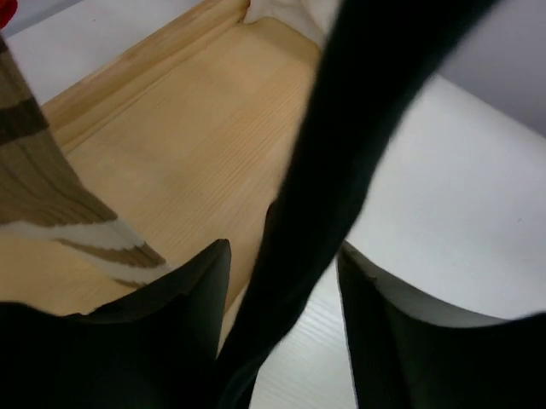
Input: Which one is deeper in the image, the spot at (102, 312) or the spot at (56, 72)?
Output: the spot at (56, 72)
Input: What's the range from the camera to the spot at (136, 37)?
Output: Somewhere near 395 millimeters.
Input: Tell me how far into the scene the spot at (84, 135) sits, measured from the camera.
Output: The spot at (84, 135) sits about 309 millimeters away.
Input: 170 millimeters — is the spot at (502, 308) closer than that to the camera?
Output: No
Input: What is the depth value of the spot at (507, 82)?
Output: 473 millimeters or so.
